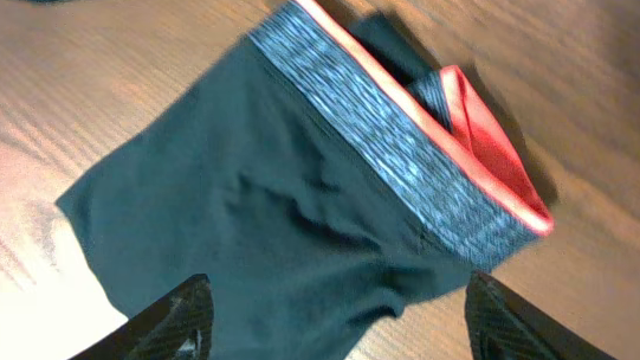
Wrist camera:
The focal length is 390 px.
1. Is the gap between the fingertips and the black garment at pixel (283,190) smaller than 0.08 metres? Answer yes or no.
no
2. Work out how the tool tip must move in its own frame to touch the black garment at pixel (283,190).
left by 0.035 metres, down by 0.047 metres, forward by 0.145 metres
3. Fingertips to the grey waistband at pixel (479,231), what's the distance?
0.137 metres
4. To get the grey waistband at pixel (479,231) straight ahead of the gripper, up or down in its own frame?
down
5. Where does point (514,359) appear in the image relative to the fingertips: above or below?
below
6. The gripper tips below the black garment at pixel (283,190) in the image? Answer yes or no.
yes
